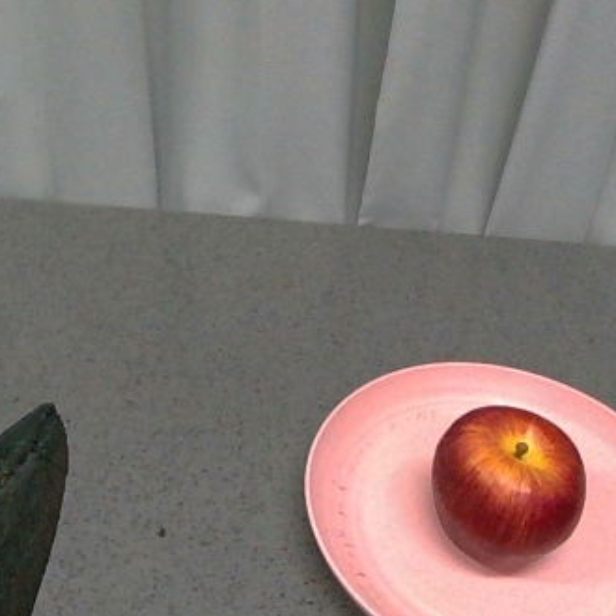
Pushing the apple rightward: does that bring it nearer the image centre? no
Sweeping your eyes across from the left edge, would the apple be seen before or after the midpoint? after
